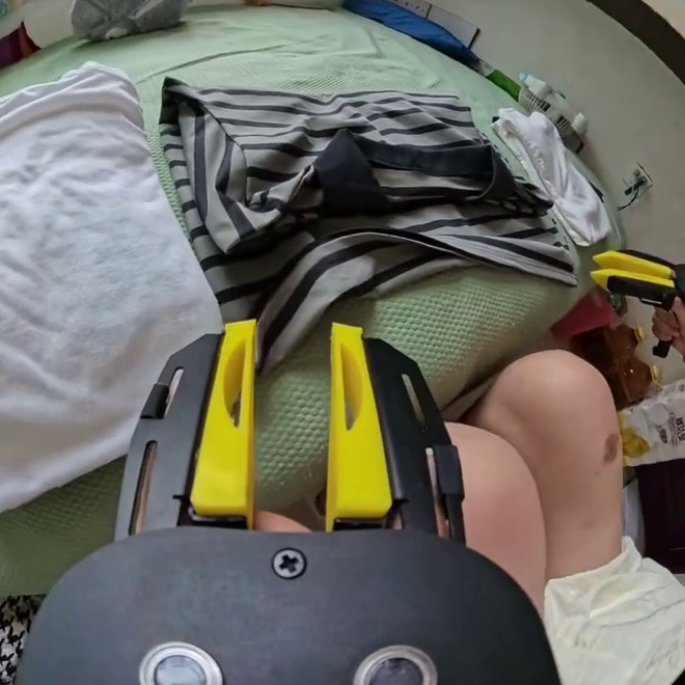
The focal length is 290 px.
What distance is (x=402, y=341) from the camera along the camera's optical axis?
0.25 m

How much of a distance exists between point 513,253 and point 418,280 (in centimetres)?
15.5

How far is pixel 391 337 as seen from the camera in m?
0.25

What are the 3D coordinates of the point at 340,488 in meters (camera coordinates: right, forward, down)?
(0.001, 0.068, 0.036)

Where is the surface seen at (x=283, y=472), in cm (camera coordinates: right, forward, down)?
(-4.1, 20.1, 9.7)

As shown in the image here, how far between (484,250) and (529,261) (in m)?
0.09

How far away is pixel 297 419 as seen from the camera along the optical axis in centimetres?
21.2

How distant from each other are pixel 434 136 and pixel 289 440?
42.1cm

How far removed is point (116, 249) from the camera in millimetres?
144

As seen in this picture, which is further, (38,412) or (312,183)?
(312,183)

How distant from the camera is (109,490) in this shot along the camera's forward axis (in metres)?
0.15

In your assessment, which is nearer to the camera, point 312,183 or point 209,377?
point 209,377

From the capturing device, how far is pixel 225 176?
21.1cm

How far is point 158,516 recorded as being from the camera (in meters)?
0.05

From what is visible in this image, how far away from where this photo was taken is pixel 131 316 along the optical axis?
0.14 m

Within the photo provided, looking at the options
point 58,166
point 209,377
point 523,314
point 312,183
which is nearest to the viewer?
point 209,377

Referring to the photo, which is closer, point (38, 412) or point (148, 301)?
point (38, 412)

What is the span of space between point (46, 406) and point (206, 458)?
130 mm

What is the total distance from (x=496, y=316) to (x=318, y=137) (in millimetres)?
286

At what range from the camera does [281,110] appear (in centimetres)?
29.4

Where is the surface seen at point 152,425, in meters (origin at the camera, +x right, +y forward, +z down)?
(-0.054, 0.070, 0.024)

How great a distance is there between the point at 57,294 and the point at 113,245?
49mm

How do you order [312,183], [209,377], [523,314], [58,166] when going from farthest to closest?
[523,314]
[312,183]
[58,166]
[209,377]
